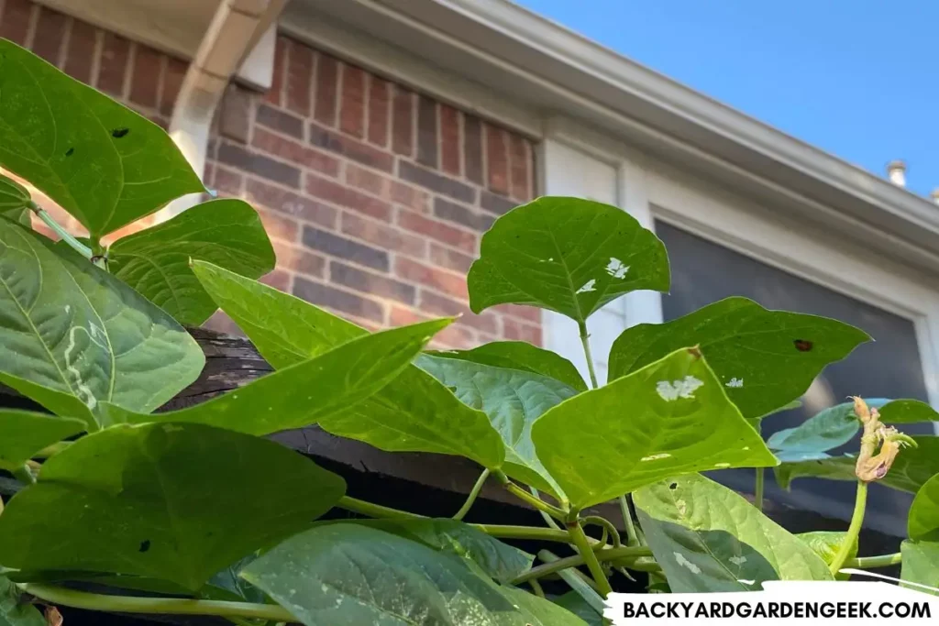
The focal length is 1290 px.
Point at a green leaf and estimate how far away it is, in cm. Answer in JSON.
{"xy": [303, 387], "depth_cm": 38.2}
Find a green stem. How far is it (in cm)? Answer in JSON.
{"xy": [580, 561], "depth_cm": 46.9}
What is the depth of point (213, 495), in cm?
39.6
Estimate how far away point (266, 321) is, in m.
0.393
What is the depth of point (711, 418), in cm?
38.8
